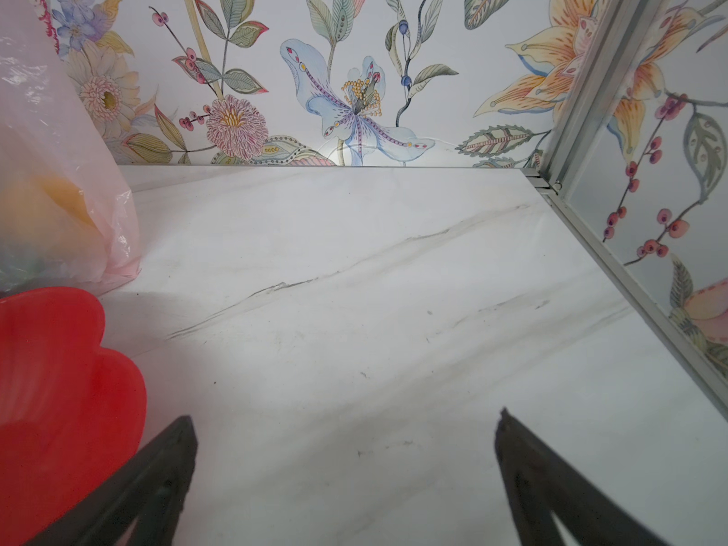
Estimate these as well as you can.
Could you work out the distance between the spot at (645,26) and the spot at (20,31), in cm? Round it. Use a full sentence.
Measured point to point, the spot at (645,26) and the spot at (20,31) are 57 cm apart.
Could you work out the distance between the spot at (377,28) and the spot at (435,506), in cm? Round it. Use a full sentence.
Measured point to point, the spot at (377,28) and the spot at (435,506) are 45 cm apart.
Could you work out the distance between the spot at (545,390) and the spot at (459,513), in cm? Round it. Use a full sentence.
Measured point to point, the spot at (545,390) and the spot at (459,513) are 9 cm apart.
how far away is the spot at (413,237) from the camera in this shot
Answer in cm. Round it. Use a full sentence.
In camera coordinates, the spot at (413,237) has a depth of 31 cm.
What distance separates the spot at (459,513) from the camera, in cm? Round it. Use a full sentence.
In camera coordinates, the spot at (459,513) has a depth of 16 cm.
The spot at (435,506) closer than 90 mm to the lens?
No
